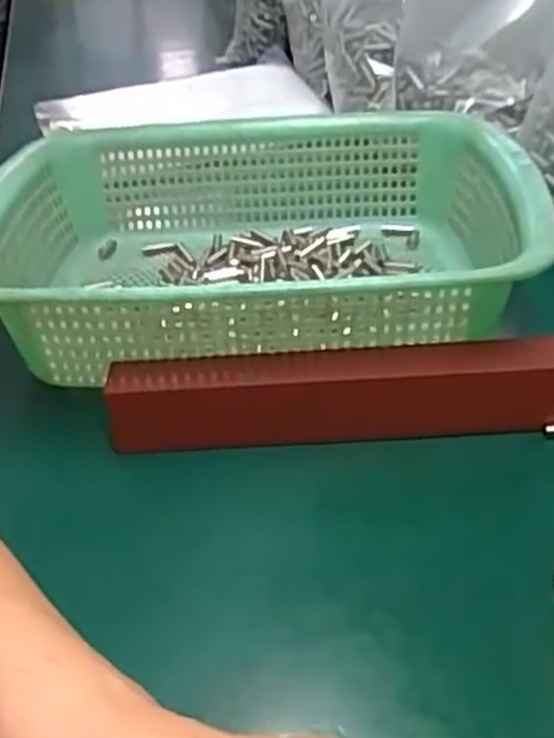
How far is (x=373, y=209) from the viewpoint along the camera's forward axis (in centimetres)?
56.4

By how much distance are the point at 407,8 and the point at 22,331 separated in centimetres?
45.3

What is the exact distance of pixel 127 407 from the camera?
1.254ft

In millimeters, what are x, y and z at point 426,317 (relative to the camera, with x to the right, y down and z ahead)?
(72, -24, 390)

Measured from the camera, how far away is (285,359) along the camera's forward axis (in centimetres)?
39.2

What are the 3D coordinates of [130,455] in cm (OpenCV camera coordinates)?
(-7.2, 4.3, 39.6)

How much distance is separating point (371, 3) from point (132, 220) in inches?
13.10

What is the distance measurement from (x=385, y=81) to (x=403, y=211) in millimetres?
183

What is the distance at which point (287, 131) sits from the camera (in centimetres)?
54.1

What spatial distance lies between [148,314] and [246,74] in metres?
0.50

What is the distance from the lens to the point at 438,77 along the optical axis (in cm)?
59.3

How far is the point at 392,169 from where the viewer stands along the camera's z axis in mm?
544

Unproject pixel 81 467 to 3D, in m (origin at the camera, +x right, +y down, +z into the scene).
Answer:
(-0.096, 0.049, 0.395)

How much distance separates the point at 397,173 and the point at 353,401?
22.3 cm

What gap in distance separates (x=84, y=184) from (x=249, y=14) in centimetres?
46.2

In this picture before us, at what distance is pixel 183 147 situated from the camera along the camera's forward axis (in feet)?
1.78

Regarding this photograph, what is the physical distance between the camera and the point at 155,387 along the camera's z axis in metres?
0.38

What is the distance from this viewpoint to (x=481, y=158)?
1.620 feet
